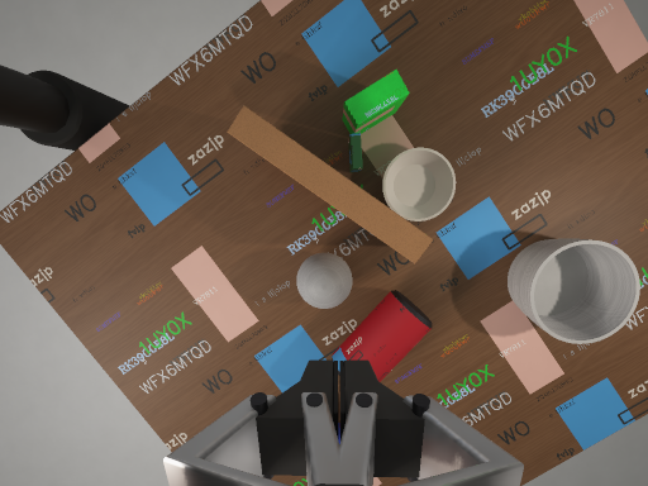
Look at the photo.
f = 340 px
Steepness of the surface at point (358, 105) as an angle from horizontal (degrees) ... 0 degrees
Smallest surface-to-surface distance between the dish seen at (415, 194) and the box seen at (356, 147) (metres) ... 0.028 m
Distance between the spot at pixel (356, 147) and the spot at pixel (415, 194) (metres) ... 0.108 m
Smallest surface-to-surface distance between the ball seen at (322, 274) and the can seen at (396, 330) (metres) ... 0.038 m
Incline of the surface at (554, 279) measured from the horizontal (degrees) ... 0 degrees
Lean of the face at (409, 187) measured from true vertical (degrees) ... 90 degrees
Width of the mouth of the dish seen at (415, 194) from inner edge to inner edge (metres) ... 0.082 m
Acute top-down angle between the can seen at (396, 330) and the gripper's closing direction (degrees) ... 48 degrees
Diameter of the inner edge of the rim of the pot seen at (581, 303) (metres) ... 0.112 m
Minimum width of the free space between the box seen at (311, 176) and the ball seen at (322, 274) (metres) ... 0.048 m
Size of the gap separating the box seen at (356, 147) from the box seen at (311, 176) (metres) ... 0.016 m
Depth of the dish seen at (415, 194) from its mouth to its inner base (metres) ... 0.025 m
